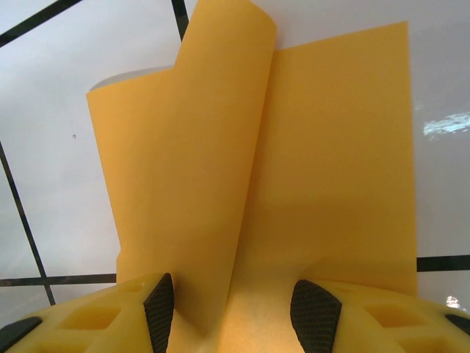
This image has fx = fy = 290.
From the lens, the paper at pixel (327, 207) is about 7.1 centimetres away.
To face the paper at pixel (327, 207) head-on, the arm should shift in its camera frame up.
To bring the tool in line with the paper at pixel (327, 207), nudge it right.
